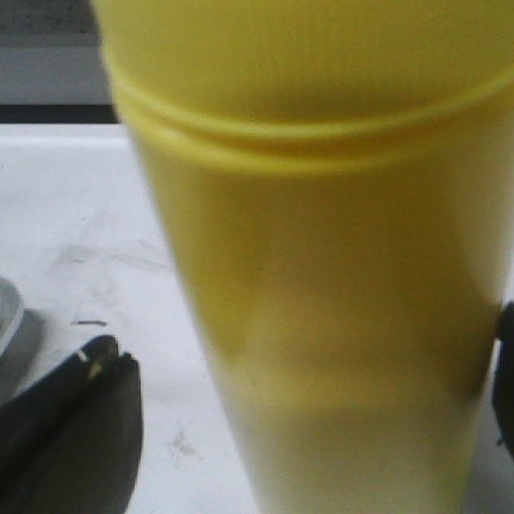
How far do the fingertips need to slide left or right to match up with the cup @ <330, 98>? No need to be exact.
1 millimeter right

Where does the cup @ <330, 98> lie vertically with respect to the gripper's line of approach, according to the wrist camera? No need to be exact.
57 millimeters up

